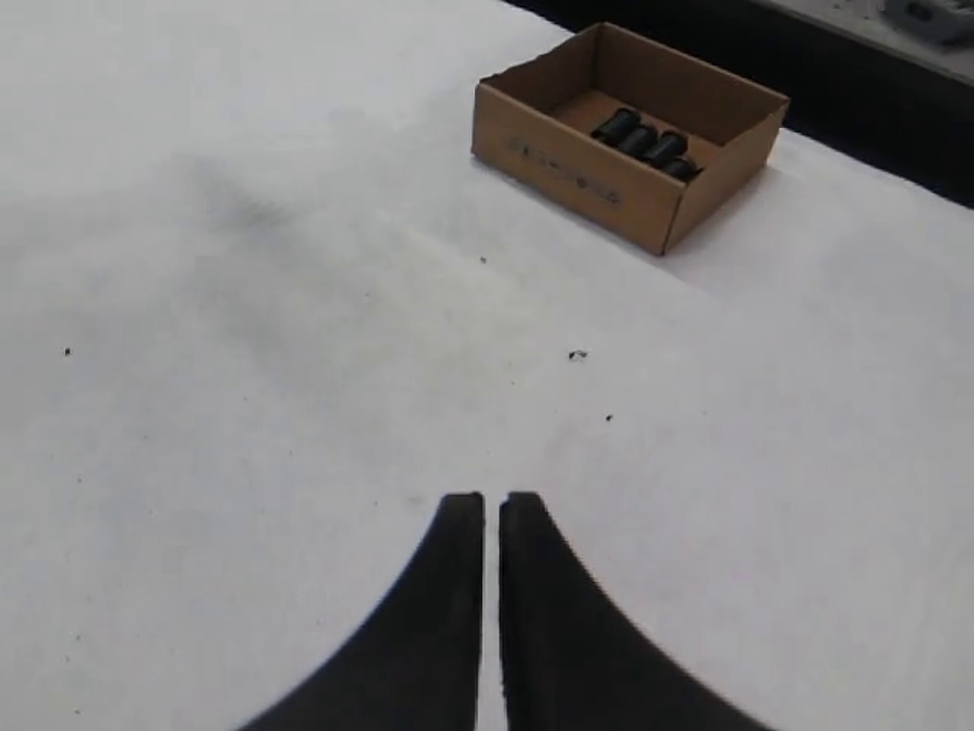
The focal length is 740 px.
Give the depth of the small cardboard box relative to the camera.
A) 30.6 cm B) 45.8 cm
B
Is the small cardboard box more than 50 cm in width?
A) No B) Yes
A
